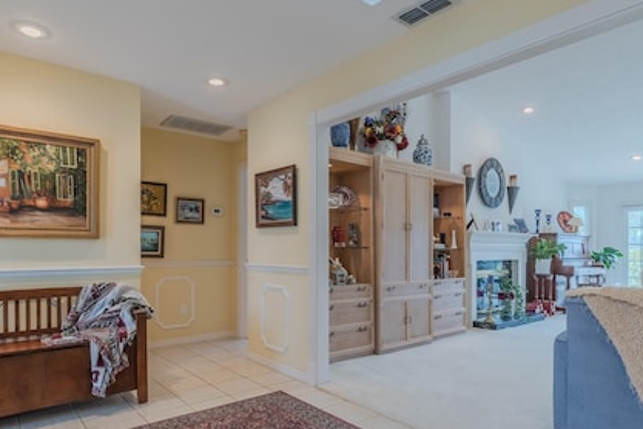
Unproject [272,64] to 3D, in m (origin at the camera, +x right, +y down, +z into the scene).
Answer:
(-0.39, -1.15, 3.31)

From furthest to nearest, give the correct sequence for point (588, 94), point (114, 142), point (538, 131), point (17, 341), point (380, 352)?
point (538, 131) → point (588, 94) → point (380, 352) → point (114, 142) → point (17, 341)

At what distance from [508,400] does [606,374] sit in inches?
38.8

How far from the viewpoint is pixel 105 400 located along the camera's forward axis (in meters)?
2.95

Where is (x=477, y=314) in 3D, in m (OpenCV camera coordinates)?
(2.25, 1.46, 6.02)

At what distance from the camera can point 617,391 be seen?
2141mm

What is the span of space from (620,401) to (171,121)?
14.7ft

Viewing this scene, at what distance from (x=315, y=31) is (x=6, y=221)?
2.55m

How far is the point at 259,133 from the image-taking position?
4191mm

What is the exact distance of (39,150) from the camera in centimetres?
310

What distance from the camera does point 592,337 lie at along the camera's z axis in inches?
88.4

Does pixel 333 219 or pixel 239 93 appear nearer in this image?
pixel 239 93

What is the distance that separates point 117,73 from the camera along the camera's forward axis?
135 inches

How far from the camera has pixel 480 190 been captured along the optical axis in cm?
629

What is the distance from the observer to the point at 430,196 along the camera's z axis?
16.9 feet

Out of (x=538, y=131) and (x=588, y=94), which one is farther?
(x=538, y=131)

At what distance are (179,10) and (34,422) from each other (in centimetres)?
275

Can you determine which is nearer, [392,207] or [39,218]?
[39,218]

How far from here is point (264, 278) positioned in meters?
3.98

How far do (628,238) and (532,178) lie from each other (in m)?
3.24

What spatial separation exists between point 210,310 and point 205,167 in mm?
1771

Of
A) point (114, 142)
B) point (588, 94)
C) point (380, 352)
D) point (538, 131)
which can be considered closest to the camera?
point (114, 142)

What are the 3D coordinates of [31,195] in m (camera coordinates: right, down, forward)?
(-2.15, -0.13, 3.06)
